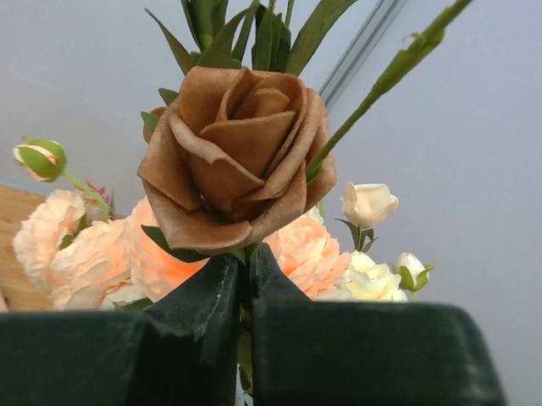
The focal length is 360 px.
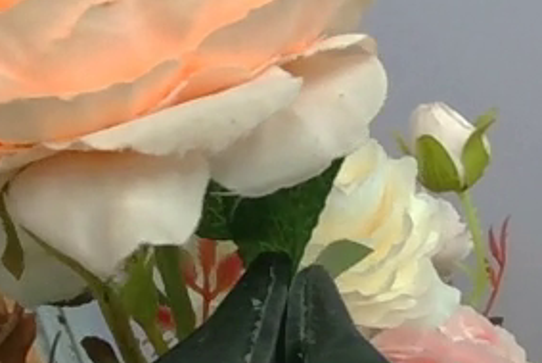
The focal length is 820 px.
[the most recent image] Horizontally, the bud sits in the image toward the right.
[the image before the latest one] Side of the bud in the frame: left.
